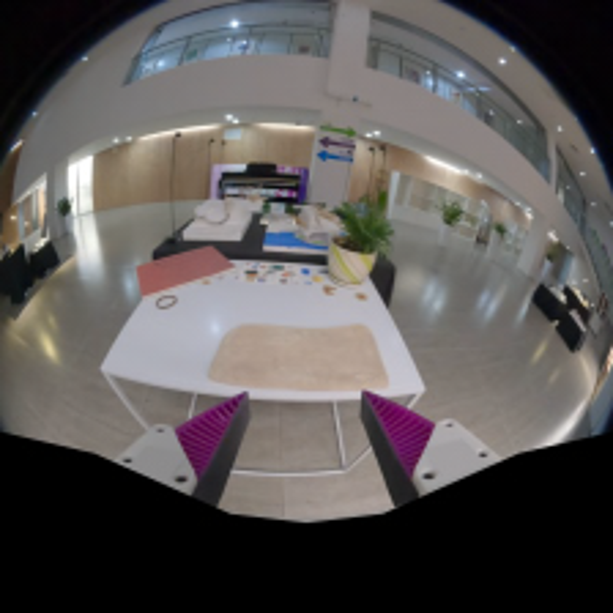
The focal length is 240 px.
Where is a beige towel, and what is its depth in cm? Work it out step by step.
Position in the image: (302, 354)
Edges: (214, 357), (379, 357)
Span in the image = 379 - 214 = 165 px
True span ≈ 39.6 cm
Distance = focal length * true span / span in the image = 240 * 39.6 / 165 = 57.6 cm
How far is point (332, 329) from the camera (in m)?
0.641
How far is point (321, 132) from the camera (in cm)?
298.9
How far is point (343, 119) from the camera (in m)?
2.840
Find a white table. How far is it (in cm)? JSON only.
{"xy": [165, 351], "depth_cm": 50.5}
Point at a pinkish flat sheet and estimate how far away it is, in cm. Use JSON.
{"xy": [187, 269], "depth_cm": 81.9}
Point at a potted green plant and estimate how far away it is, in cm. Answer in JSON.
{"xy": [357, 239], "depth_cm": 77.4}
